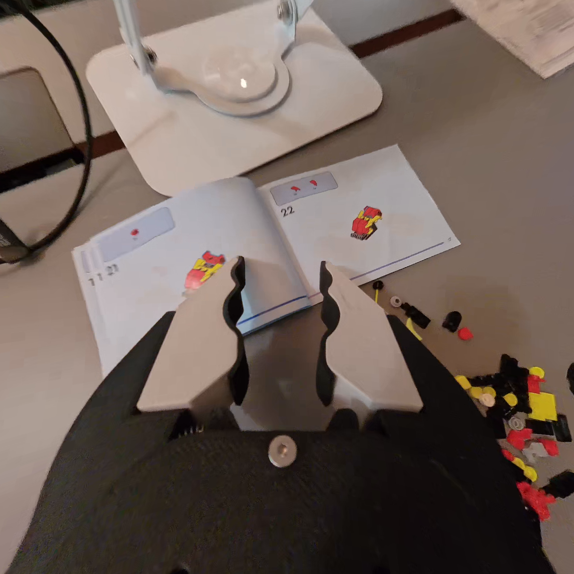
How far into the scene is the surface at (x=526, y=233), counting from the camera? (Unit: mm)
198 mm, roughly.

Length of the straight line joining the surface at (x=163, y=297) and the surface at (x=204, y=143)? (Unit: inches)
About 5.1 in apart.

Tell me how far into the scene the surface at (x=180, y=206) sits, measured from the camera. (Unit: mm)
Roughly 170 mm.

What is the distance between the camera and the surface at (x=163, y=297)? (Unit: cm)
15.7 cm or so.

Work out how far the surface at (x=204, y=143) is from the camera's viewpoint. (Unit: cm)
Roughly 19.5 cm from the viewpoint.

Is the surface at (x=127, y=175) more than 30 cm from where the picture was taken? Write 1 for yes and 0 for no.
0

